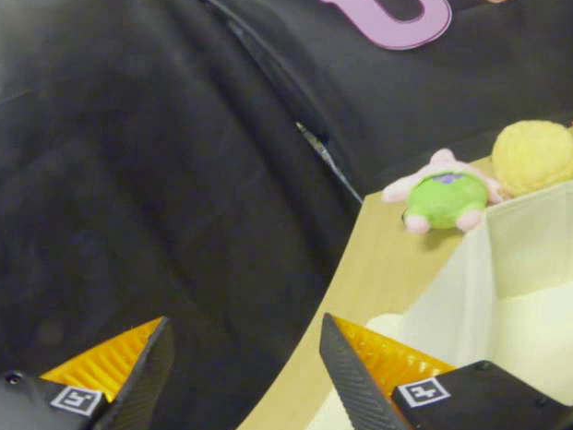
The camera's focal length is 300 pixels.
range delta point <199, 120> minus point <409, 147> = -28.7 cm
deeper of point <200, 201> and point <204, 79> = Point <204, 79>
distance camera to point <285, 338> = 56.1 cm
